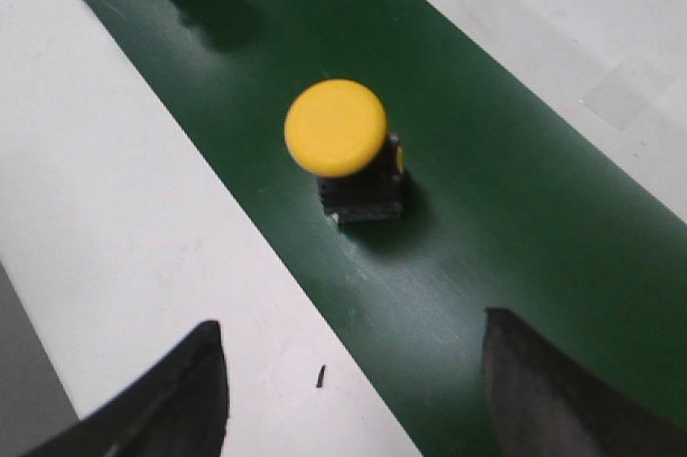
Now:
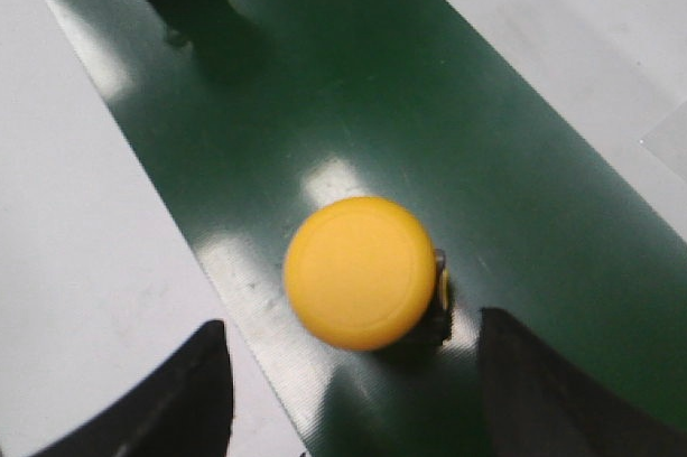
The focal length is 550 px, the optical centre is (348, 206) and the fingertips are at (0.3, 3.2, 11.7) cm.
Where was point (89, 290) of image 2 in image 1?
[133, 249]
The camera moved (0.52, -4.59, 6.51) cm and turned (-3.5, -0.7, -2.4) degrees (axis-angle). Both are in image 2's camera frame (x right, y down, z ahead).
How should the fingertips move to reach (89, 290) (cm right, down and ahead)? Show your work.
Match in image 1: (133, 249)
Lens distortion: small
With the camera's turn undone = (133, 249) rotated by (3.5, 0.7, 2.4) degrees = (140, 206)
Parallax in y = 206 - 290 = -84 px
Pixels from centre = 206 - 206 = 0 px
Depth = (focal length · move down - pixels from centre · move ahead) / parallax = (550 · (-4.59) - 0 · 6.51) / (-84) = (-2524.5 - 0) / (-84) = -2524.5 / (-84) = 30.1 cm
Right of the camera ≈ -14.0 cm
Down from the camera ≈ 4.5 cm
From the fingertips = (right, down, depth) - fingertips = (-14.0, 4.5, 30.1) - (0.3, 3.2, 11.7) = (-14.3, 1.3, 18.4) cm
Would closing now pinch that exact spot? no
